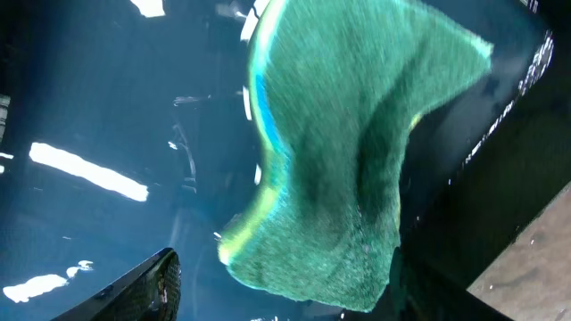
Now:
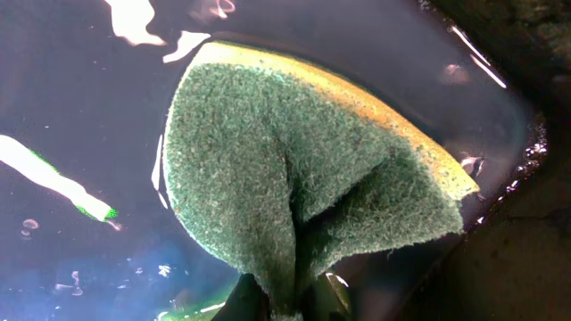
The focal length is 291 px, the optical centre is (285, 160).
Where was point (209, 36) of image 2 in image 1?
out of view
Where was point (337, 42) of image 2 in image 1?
out of view
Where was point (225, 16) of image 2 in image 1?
out of view
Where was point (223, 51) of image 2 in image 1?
out of view
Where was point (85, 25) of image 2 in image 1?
out of view
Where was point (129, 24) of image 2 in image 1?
out of view
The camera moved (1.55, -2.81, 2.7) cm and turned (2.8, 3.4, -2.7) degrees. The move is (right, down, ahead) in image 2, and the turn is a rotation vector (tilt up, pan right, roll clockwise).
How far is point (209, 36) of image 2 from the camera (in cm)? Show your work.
Match in image 1: out of view, so can't triangulate
Depth ≈ 7.1 cm
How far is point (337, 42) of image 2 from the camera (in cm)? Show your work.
Match in image 1: out of view, so can't triangulate
Depth ≈ 7.6 cm
